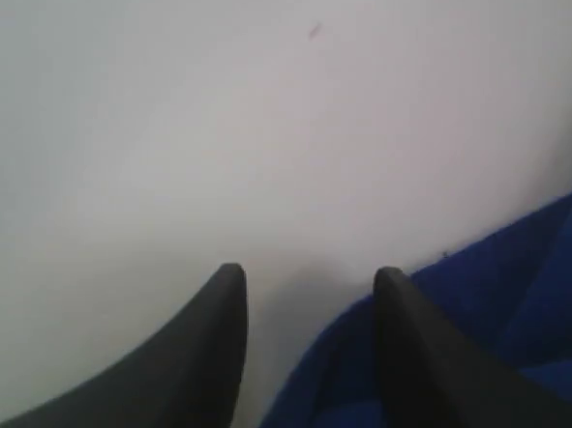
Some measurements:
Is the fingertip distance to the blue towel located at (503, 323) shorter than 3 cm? Nope.
